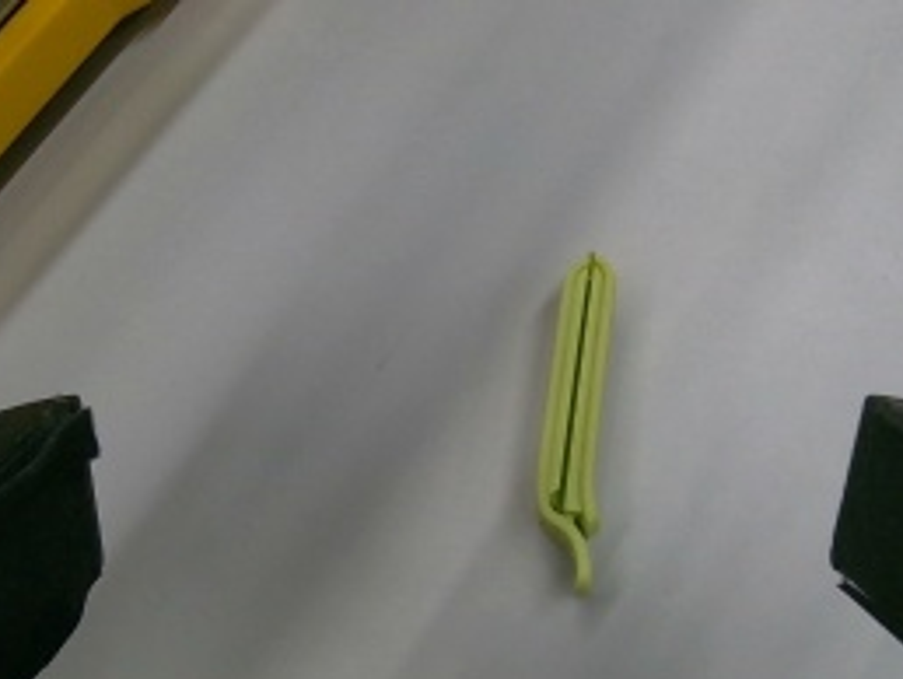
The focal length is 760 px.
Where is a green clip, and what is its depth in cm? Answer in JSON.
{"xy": [579, 418], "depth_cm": 14.6}
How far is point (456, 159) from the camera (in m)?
0.183
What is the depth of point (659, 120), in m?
0.177
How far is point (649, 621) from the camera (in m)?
0.140
